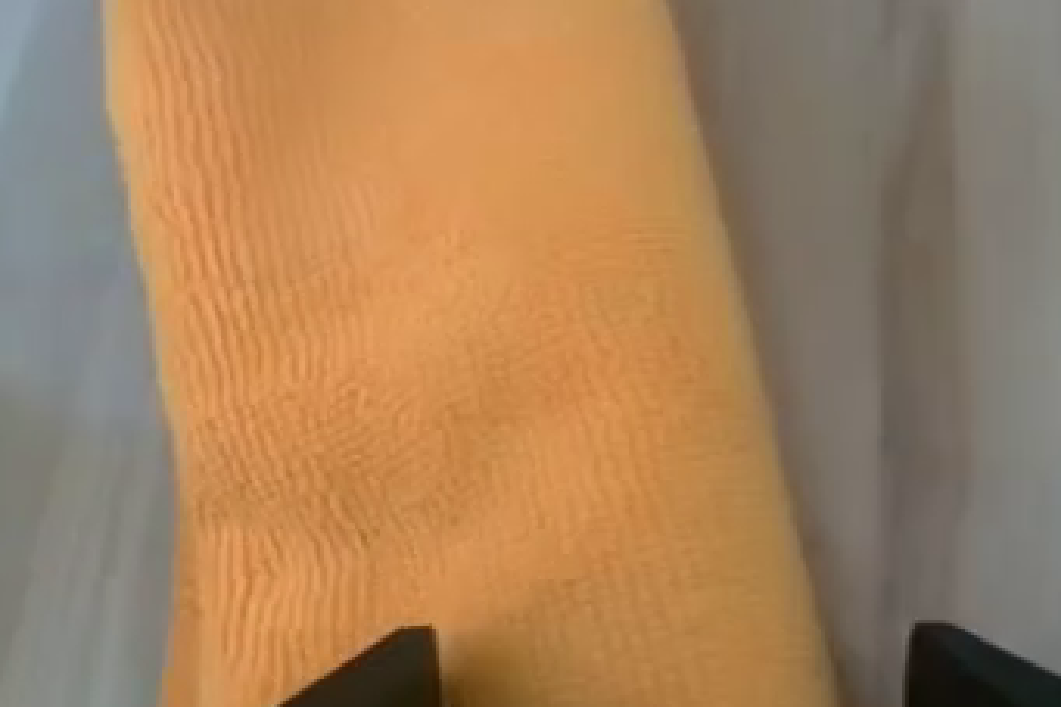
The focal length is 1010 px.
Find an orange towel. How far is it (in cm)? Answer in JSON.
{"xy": [471, 431], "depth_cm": 12.5}
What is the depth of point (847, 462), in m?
0.12
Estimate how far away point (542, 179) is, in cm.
13.3
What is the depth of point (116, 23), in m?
0.15
